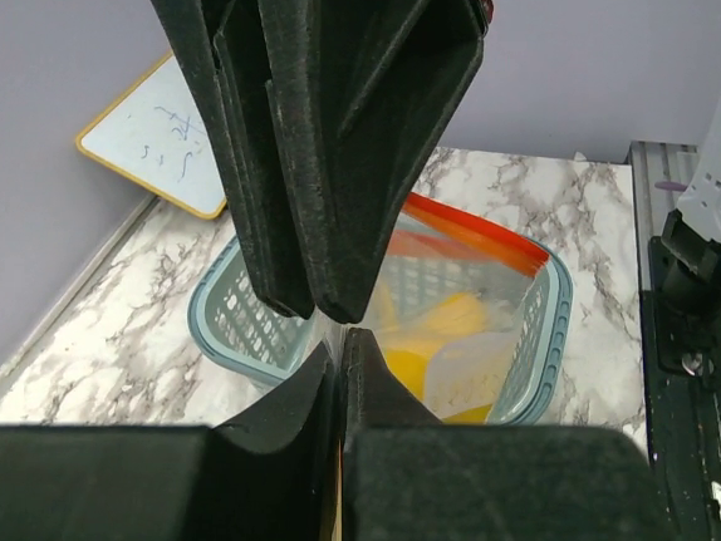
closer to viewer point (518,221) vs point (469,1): Point (469,1)
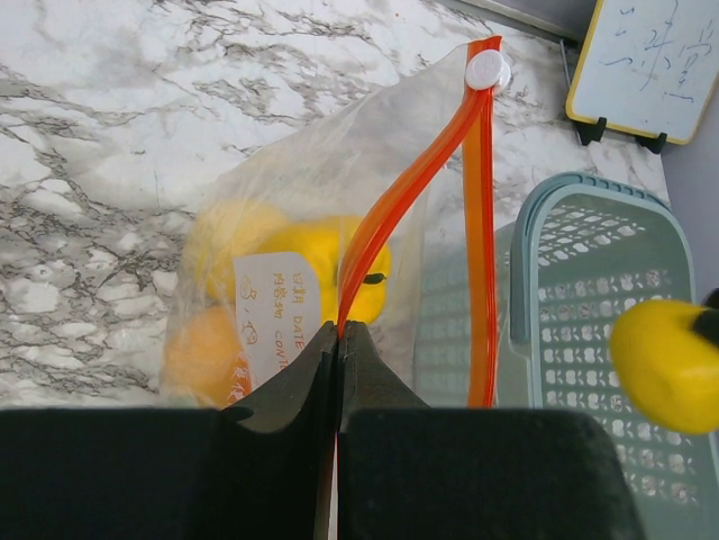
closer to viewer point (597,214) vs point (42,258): Point (42,258)
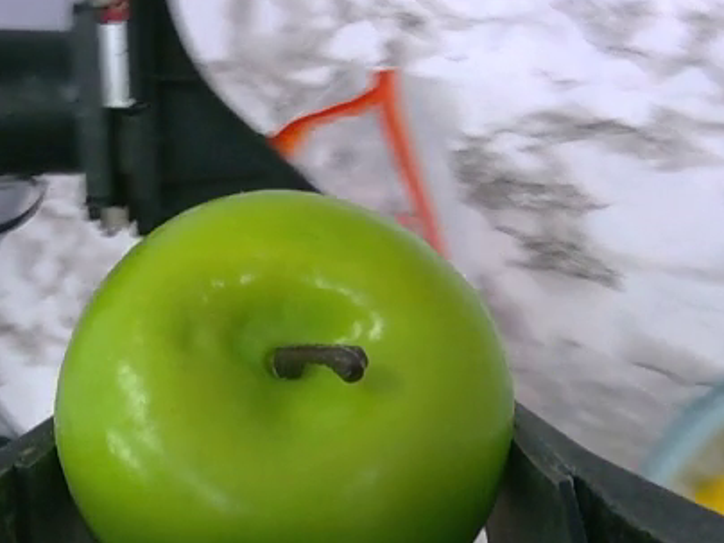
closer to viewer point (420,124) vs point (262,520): Point (262,520)
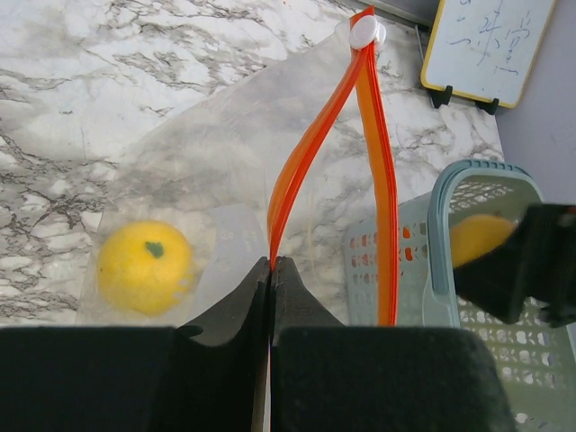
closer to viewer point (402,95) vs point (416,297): Point (416,297)
